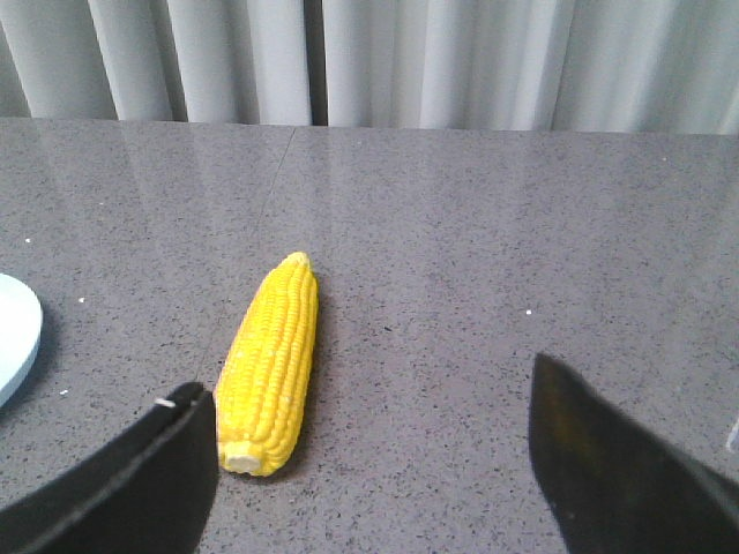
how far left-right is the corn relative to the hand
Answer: Left 0.06 m.
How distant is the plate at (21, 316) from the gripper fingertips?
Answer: Around 0.37 m.
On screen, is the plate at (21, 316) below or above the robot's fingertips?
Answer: Above.
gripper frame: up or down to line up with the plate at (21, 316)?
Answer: Down.
